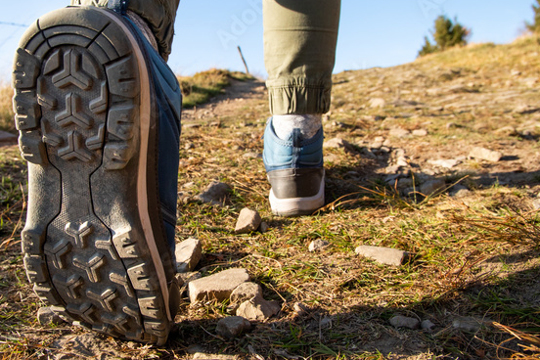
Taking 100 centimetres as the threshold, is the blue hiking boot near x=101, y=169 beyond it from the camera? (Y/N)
N.

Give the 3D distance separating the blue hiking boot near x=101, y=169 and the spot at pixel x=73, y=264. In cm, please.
Just about 9 centimetres.

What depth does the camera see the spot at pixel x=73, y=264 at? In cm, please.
I'd estimate 51 centimetres.

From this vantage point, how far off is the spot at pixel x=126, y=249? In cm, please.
It's about 49 centimetres away.

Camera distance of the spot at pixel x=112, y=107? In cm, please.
50 centimetres.

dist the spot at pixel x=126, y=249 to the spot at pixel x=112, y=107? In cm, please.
It's about 12 centimetres.

